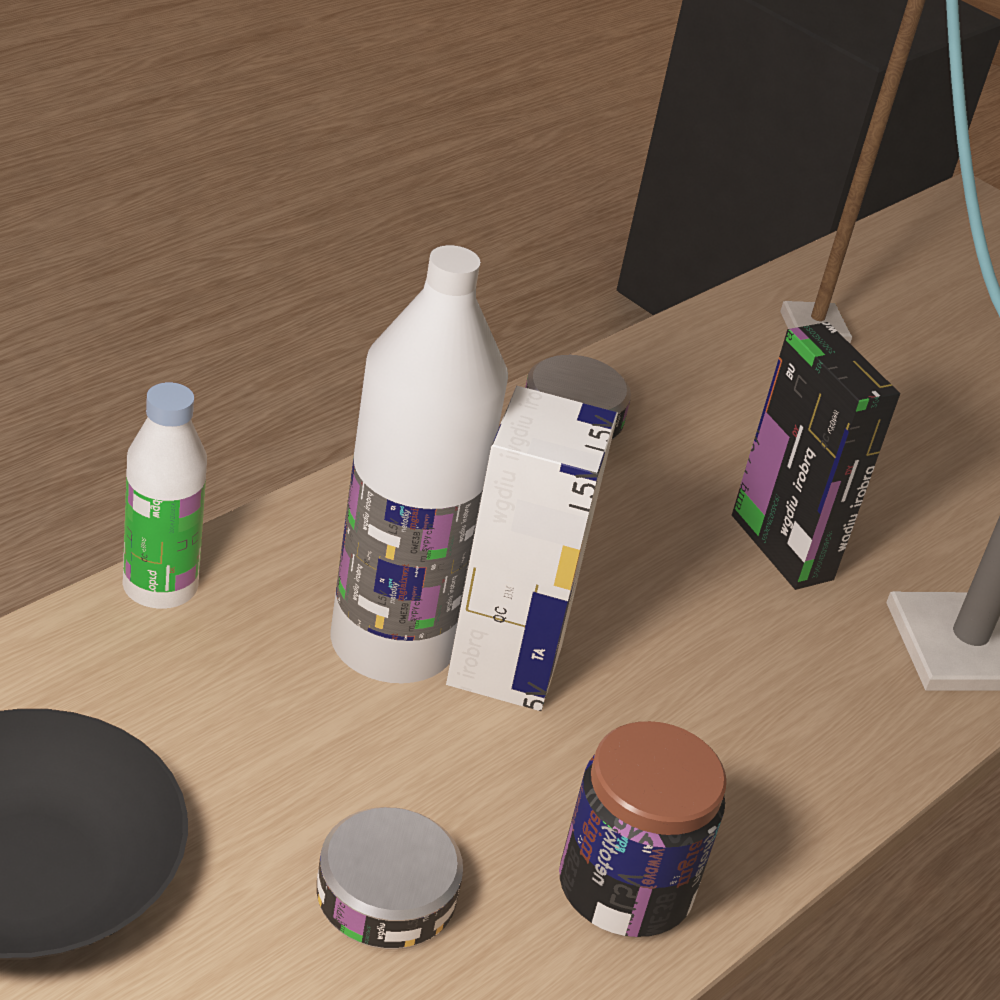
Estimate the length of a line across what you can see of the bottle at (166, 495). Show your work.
Real size ≈ 5.1 cm
Edges: (126, 493), (204, 497)
Size in the image = √((204 − 126)² + (497 − 493)²) = 78 px
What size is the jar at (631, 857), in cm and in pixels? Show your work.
Real size ≈ 13.0 cm
Edges: (607, 930), (676, 726)
Size in the image = √((676 − 607)² + (930 − 726)²) = 215 px
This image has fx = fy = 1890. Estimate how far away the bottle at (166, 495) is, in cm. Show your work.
Depth = focal length × real size ÷ size in the image = 1890 × 5.1 ÷ 78 = 123.6 cm
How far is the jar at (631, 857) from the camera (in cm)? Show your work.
Depth = focal length × real size ÷ size in the image = 1890 × 13.0 ÷ 215 = 114.3 cm
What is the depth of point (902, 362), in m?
1.681
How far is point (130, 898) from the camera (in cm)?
108.7
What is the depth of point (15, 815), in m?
1.136
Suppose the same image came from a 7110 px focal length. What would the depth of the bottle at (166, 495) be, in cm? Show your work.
Depth = focal length × real size ÷ size in the image = 7110 × 5.1 ÷ 78 = 464.9 cm
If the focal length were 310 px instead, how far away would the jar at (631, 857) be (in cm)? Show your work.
Depth = focal length × real size ÷ size in the image = 310 × 13.0 ÷ 215 = 18.7 cm
